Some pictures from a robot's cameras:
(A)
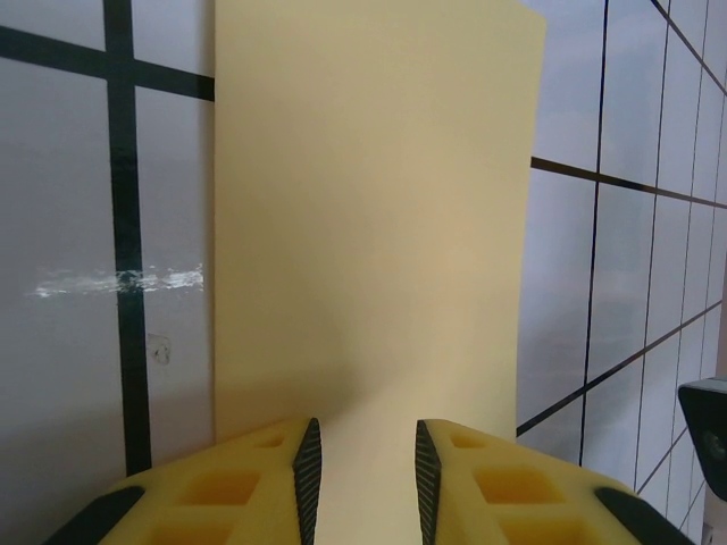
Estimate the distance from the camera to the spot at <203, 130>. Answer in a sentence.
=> In this image, the depth of the spot at <203, 130> is roughly 7.7 cm.
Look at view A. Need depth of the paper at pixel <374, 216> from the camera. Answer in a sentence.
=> The distance between the lens and the paper at pixel <374, 216> is 10.8 cm.
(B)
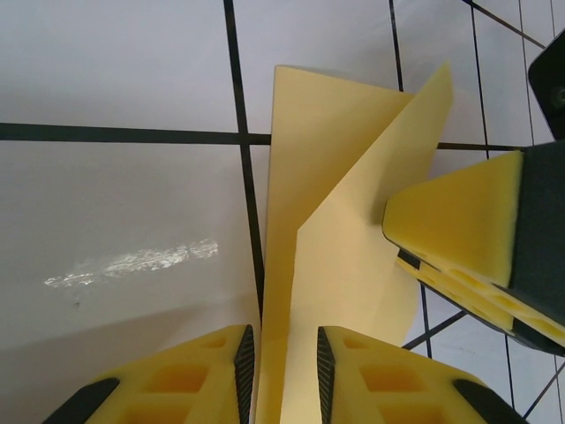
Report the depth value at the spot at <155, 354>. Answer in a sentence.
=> The range from the camera to the spot at <155, 354> is 7.4 cm.
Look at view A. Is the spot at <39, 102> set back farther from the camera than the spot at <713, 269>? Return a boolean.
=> false
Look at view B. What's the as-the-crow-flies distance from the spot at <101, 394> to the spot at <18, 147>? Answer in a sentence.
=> A string stretched from the spot at <101, 394> to the spot at <18, 147> would measure 5.9 cm.
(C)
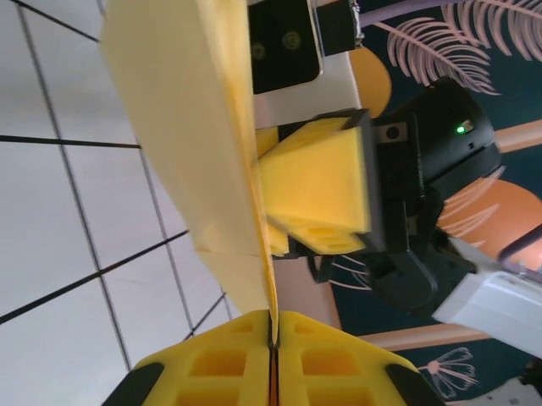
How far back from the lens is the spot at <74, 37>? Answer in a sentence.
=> The spot at <74, 37> appears at a camera distance of 28.1 cm.
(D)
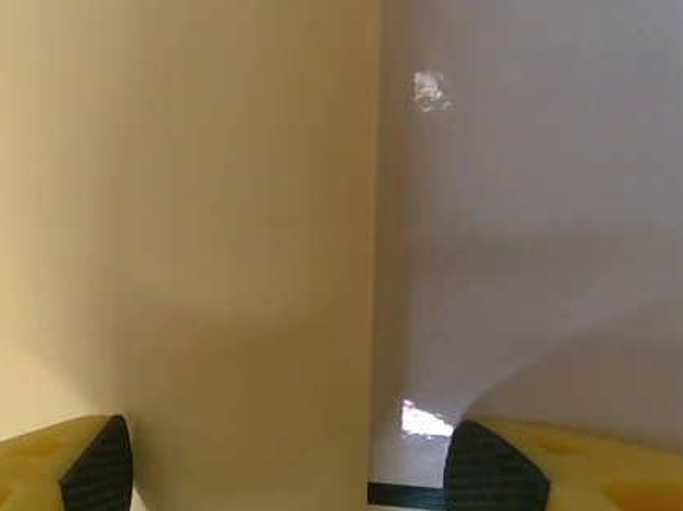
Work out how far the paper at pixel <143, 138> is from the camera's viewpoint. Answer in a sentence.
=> The estimated depth of the paper at pixel <143, 138> from the camera is 8.8 cm.
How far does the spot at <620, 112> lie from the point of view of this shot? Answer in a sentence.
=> In camera coordinates, the spot at <620, 112> has a depth of 7.2 cm.
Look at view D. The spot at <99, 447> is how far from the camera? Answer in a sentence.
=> The distance from the camera to the spot at <99, 447> comes out to 8.1 cm.
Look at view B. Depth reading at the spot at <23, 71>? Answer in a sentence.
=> From where the picture was taken, the spot at <23, 71> is about 8.2 cm away.
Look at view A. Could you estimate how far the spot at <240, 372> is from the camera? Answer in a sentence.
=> The spot at <240, 372> has a depth from the camera of 8.6 cm.
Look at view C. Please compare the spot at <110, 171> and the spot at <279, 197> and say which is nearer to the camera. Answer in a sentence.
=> Out of the spot at <110, 171> and the spot at <279, 197>, closest to the camera is the spot at <279, 197>.
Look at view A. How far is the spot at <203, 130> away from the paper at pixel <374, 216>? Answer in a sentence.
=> The distance from the spot at <203, 130> to the paper at pixel <374, 216> is 4.4 cm.
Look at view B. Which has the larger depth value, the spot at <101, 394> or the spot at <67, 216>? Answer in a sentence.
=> Between the spot at <101, 394> and the spot at <67, 216>, the object deeper in the scene is the spot at <67, 216>.
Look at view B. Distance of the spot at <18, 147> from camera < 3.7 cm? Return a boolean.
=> false
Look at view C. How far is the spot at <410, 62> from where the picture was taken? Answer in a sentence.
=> Along the camera's viewing axis, the spot at <410, 62> is 62.5 cm out.
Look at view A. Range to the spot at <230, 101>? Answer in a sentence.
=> The spot at <230, 101> lies at roughly 8.0 cm from the camera.
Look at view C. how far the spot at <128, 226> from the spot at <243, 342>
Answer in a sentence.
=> The direct distance between the spot at <128, 226> and the spot at <243, 342> works out to 25.0 cm.
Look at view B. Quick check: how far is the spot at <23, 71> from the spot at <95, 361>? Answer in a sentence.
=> From the spot at <23, 71> to the spot at <95, 361> it is 7.3 cm.
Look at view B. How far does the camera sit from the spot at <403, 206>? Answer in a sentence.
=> The scene depth at the spot at <403, 206> is 11.2 cm.
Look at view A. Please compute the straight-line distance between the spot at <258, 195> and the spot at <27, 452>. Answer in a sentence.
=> The spot at <258, 195> and the spot at <27, 452> are 5.4 cm apart.
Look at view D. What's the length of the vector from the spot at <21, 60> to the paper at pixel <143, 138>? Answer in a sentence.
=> distance from the spot at <21, 60> to the paper at pixel <143, 138> is roughly 2.3 cm
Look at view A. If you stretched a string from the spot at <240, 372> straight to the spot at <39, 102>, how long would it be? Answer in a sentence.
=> From the spot at <240, 372> to the spot at <39, 102> it is 5.3 cm.
